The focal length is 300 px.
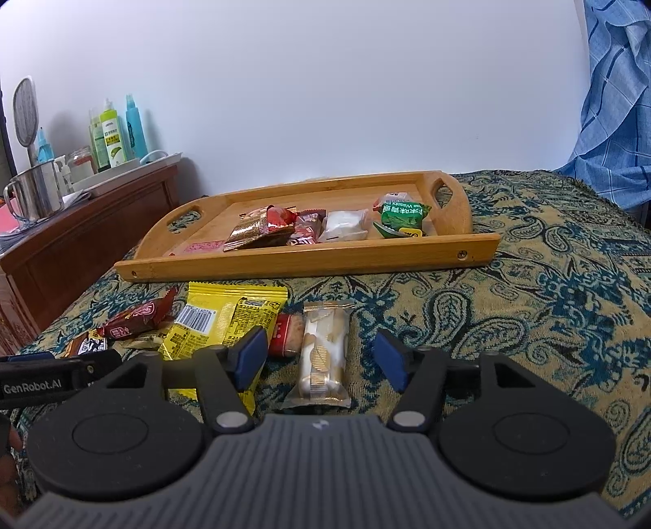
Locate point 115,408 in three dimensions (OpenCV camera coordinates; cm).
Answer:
(-4.7, 3.4, 5.1)

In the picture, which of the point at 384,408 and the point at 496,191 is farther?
the point at 496,191

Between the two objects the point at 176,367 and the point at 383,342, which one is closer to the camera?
the point at 176,367

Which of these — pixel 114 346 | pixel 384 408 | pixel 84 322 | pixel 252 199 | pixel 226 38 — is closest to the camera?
pixel 384 408

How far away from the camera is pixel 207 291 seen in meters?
0.174

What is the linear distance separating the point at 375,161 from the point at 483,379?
60.9 centimetres

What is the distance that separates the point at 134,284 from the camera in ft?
0.971

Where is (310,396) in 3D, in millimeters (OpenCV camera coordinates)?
(-6, 67, 138)

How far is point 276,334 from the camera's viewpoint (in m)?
0.167

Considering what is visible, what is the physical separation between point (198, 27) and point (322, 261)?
0.686 metres

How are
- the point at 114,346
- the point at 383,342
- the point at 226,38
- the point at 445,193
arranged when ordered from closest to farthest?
the point at 383,342 < the point at 114,346 < the point at 445,193 < the point at 226,38

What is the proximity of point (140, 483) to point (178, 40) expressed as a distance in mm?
827

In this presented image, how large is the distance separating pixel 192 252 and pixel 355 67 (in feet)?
1.633

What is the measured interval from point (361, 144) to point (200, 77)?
16.42 inches

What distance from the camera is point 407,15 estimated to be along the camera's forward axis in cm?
45.5

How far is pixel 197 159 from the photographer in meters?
0.685

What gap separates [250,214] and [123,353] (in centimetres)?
16.8

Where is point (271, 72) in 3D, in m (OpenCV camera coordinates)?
(-0.111, -0.405, 0.563)

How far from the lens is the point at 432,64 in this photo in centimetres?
50.1

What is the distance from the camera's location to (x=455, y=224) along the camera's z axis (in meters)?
0.241

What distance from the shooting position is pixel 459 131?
1.829ft

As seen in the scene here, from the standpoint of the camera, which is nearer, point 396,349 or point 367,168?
point 396,349

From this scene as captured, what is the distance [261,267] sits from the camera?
248 mm
